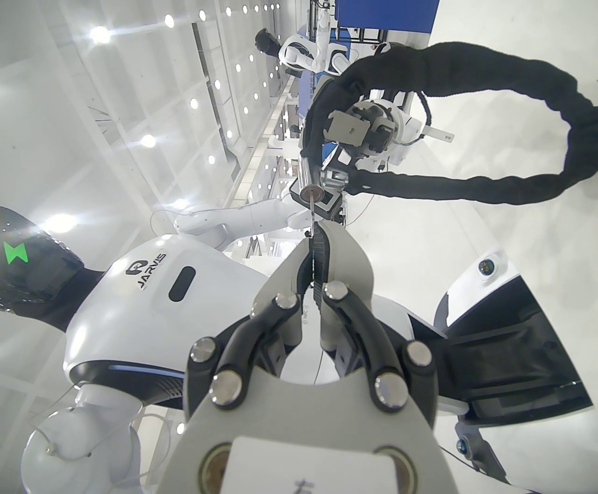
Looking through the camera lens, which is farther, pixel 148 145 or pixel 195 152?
pixel 195 152

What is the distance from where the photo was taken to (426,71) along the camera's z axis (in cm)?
15.0

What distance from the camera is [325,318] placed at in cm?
9.0

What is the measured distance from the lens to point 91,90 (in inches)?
101.76

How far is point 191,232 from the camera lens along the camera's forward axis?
2.104 feet

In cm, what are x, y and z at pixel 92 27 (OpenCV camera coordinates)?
(-261.6, -263.7, 242.7)

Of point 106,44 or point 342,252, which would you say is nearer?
point 342,252

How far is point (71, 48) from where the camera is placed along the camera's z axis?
2.279 metres

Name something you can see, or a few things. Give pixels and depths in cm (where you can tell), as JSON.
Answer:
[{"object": "lock", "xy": [312, 192], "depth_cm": 16.4}, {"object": "flat metal key", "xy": [313, 216]}]

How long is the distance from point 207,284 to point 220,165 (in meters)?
5.550

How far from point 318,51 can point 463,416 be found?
2.888 m

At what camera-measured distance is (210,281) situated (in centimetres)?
44.2

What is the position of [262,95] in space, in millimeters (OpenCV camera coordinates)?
(-1104, -4166, 6498)

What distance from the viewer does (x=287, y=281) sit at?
0.094m

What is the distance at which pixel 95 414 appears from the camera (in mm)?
301

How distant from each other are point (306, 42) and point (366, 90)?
275.9 centimetres

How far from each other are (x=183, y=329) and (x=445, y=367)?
704 millimetres

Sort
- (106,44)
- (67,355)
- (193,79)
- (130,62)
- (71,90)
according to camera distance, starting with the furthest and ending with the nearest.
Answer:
(193,79) > (130,62) > (106,44) > (71,90) > (67,355)
